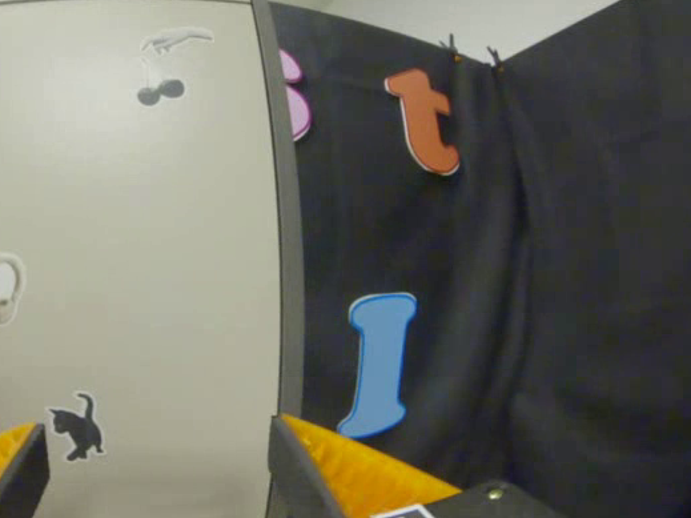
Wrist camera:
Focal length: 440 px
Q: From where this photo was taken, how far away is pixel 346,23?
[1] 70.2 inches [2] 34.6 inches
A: [2]
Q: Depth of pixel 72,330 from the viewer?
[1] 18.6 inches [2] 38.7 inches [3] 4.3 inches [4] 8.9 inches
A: [4]
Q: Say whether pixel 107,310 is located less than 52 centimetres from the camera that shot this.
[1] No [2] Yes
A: [2]
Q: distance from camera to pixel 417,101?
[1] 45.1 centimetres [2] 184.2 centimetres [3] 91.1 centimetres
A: [3]
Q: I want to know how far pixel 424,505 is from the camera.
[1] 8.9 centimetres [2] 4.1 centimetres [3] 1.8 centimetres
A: [1]
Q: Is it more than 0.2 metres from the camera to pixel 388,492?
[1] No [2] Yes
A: [1]
